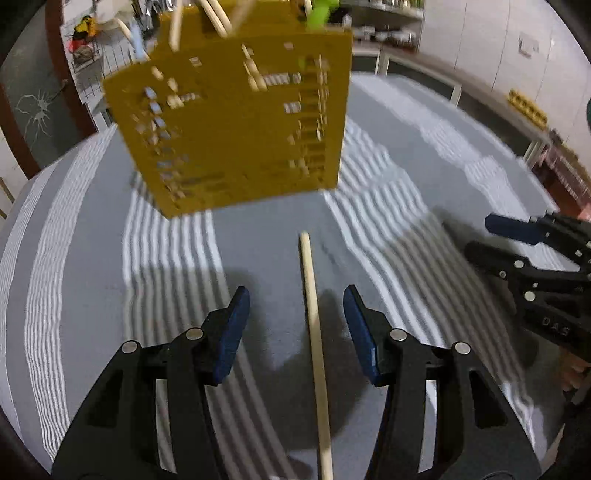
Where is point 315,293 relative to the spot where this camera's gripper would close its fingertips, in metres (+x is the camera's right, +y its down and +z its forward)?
(0.013, 0.002, 0.010)

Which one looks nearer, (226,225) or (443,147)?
(226,225)

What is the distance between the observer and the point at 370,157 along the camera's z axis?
0.22 m

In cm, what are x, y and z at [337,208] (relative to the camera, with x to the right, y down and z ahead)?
(3.5, -2.2, 18.5)

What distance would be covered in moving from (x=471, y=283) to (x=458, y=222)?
2.47 inches

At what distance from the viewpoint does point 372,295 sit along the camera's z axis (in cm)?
14.3

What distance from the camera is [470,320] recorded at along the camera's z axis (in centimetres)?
12.6

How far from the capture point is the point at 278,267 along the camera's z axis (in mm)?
156

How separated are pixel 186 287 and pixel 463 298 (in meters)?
0.21

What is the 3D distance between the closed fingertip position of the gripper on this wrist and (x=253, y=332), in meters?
0.04

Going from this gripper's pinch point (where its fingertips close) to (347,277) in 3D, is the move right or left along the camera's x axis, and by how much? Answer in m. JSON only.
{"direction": "right", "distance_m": 0.035}

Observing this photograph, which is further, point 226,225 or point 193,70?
point 226,225

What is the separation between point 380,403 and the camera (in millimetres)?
103

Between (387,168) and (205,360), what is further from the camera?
(387,168)

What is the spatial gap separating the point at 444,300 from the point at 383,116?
26.5 cm

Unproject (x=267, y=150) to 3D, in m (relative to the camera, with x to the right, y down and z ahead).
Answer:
(-0.019, -0.059, 0.150)

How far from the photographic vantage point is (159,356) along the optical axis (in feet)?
0.21

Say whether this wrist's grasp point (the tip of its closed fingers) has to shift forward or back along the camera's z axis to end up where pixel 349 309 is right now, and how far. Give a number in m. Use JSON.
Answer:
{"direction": "back", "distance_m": 0.029}

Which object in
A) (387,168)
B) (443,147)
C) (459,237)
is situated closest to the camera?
(459,237)

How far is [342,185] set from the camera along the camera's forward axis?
19.9 centimetres

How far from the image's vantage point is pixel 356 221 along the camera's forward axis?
0.580ft

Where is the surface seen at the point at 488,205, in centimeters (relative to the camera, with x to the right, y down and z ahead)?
(22.1, -3.4, 18.9)

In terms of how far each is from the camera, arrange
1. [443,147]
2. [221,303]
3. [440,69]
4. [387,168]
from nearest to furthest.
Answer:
[221,303] → [387,168] → [443,147] → [440,69]

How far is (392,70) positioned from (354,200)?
1393 millimetres

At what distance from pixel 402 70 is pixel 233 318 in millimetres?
1493

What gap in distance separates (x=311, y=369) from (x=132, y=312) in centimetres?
13.3

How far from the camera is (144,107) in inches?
3.88
